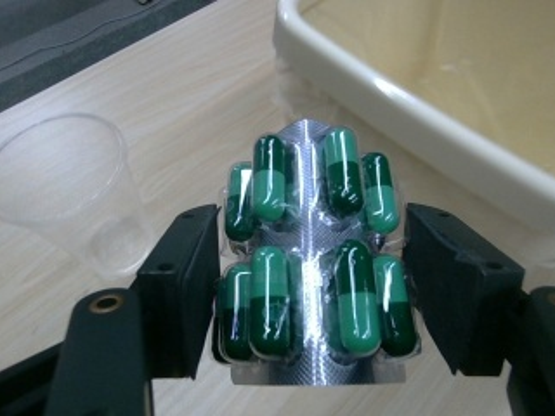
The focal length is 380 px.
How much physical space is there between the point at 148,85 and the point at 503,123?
0.995 feet

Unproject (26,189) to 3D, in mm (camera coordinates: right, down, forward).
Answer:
(-137, -10, 205)

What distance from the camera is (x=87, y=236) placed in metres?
0.200

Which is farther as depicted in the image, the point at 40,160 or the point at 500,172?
the point at 40,160

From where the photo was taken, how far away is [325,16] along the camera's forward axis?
18.7cm

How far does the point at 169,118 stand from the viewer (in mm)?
334

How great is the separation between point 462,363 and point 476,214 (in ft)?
0.260

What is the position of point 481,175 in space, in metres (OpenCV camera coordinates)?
(0.068, -0.011, 0.124)

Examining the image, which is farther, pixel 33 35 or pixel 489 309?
pixel 33 35

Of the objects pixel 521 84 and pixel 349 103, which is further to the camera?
pixel 521 84

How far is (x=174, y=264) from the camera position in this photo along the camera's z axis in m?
0.072

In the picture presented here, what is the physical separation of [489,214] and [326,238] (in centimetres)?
8.0

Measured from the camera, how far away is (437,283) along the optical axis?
8.3 centimetres

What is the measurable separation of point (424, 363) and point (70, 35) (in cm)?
168.4

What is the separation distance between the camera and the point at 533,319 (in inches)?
2.44

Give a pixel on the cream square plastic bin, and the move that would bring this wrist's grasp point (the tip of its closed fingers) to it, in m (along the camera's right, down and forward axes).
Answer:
(470, 104), offset (0.130, -0.082, 0.161)

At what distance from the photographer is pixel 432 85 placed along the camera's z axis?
0.939ft

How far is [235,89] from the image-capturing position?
35.3 centimetres
